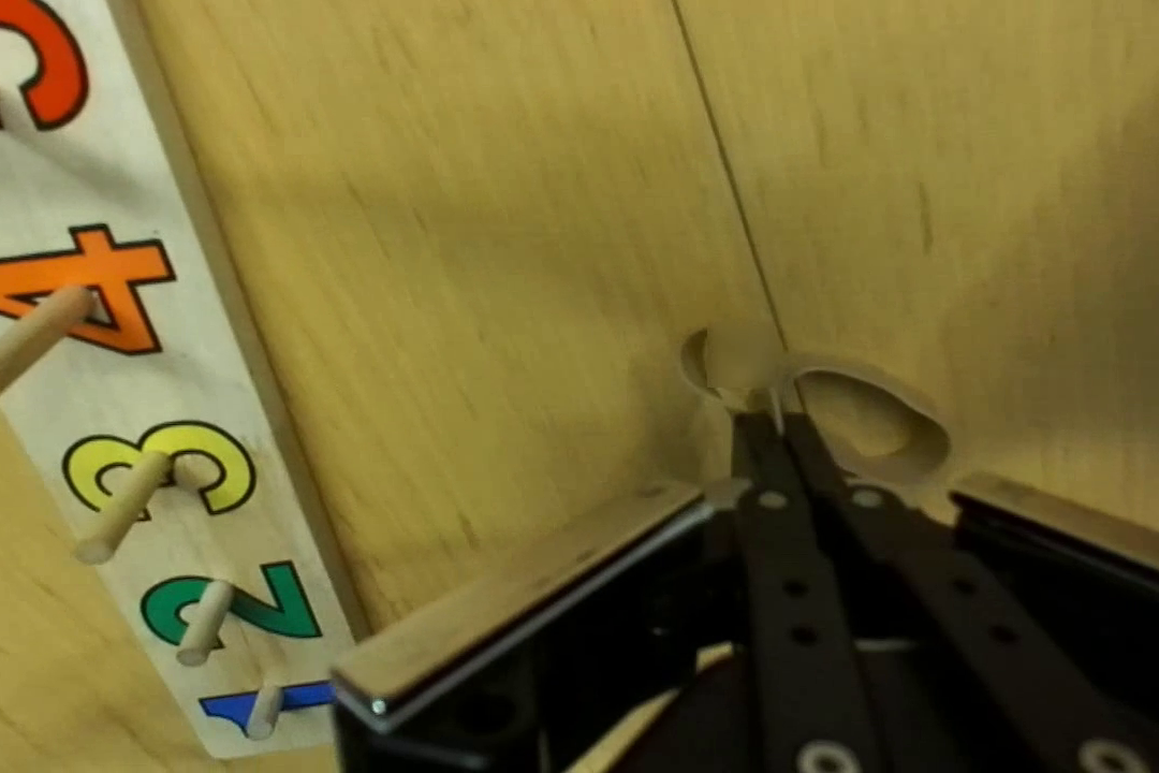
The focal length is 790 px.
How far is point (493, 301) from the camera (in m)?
0.180
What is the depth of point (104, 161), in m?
0.148
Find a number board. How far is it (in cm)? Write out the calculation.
Position in the image: (173, 391)
Opposite edges: (8, 422), (253, 331)
Apparent span = √((253 - 8)² + (422 - 331)²) = 261 px
Physical span ≈ 5.9 cm
Depth = focal length · physical span / apparent span = 790 · 5.9 / 261 = 17.9 cm
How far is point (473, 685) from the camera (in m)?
0.088
